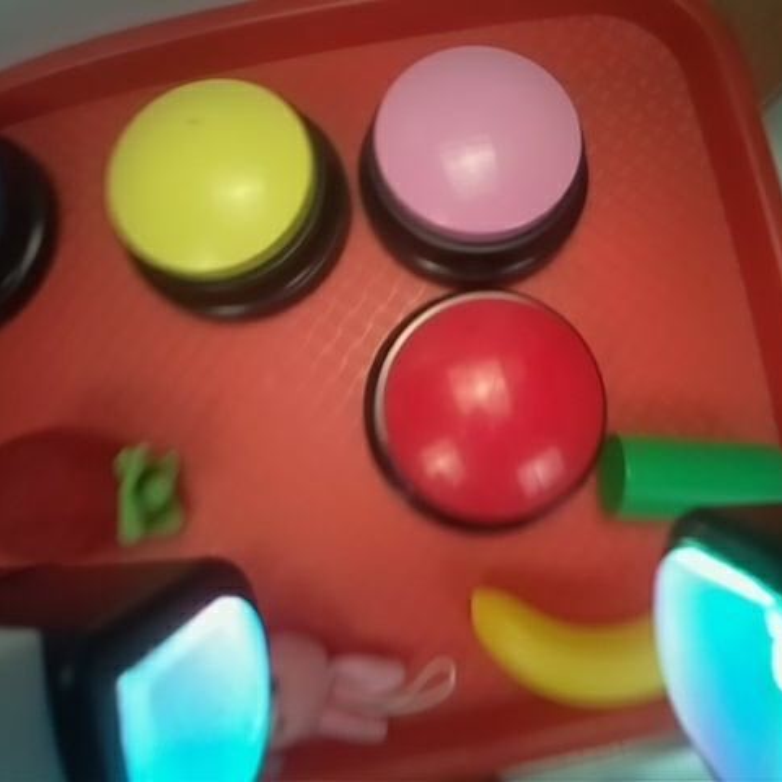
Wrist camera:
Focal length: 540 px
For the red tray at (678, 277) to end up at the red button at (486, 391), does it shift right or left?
left
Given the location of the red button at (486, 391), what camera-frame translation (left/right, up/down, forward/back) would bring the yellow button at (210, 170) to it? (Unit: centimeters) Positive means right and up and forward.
8.8, -7.1, -0.8
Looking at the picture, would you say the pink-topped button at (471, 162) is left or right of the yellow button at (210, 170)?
right
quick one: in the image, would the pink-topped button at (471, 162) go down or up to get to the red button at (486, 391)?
down
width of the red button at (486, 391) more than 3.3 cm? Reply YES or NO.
YES
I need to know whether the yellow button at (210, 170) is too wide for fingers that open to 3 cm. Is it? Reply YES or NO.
YES
